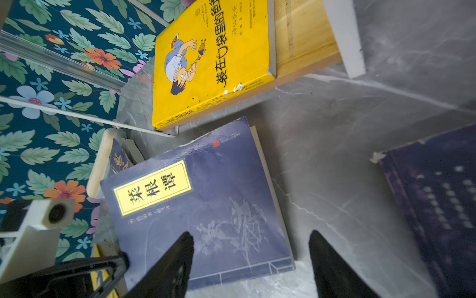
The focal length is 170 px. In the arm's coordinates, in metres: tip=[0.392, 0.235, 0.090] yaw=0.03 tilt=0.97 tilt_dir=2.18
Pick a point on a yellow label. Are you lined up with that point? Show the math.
Yellow label: at (167, 182)
Spot straight below the gripper: (299, 224)
Offset right in the image ≈ -0.116 m
Offset up in the image ≈ 0.036 m
Image right, in the arm's axes = (cos(yaw), sin(yaw)) = (cos(0.03), sin(0.03)) = (1.000, 0.030)
Image up, in the arm's axes = (-sin(yaw), cos(yaw)) = (-0.030, 1.000)
Move = offset right × image right + offset up × image up = -0.116 × (1.000, 0.030) + 0.036 × (-0.030, 1.000) = (-0.117, 0.033) m
Goal = tip + move = (0.392, 0.235) + (-0.117, 0.033) = (0.275, 0.268) m
Distance to move = √((-0.117)² + 0.033²) = 0.122 m
Lined up (within 0.02 m)? 0.122 ≥ 0.02, so no
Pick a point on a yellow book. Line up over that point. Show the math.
Yellow book: at (215, 49)
Spot straight below the gripper: (299, 224)
Offset right in the image ≈ -0.057 m
Offset up in the image ≈ 0.173 m
Image right, in the arm's axes = (cos(yaw), sin(yaw)) = (cos(0.03), sin(0.03)) = (1.000, 0.030)
Image up, in the arm's axes = (-sin(yaw), cos(yaw)) = (-0.030, 1.000)
Move = offset right × image right + offset up × image up = -0.057 × (1.000, 0.030) + 0.173 × (-0.030, 1.000) = (-0.062, 0.171) m
Goal = tip + move = (0.392, 0.235) + (-0.062, 0.171) = (0.330, 0.406) m
Distance to move = √((-0.062)² + 0.171²) = 0.182 m
Lined up before moving (within 0.02 m)? 0.182 ≥ 0.02, so no
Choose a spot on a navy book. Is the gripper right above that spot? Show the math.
Navy book: at (202, 189)
Spot straight below the gripper: (299, 224)
Offset right in the image ≈ -0.080 m
Offset up in the image ≈ 0.029 m
Image right, in the arm's axes = (cos(yaw), sin(yaw)) = (cos(0.03), sin(0.03)) = (1.000, 0.030)
Image up, in the arm's axes = (-sin(yaw), cos(yaw)) = (-0.030, 1.000)
Move = offset right × image right + offset up × image up = -0.080 × (1.000, 0.030) + 0.029 × (-0.030, 1.000) = (-0.081, 0.027) m
Goal = tip + move = (0.392, 0.235) + (-0.081, 0.027) = (0.311, 0.262) m
Distance to move = √((-0.081)² + 0.027²) = 0.085 m
Lined up (within 0.02 m)? 0.085 ≥ 0.02, so no
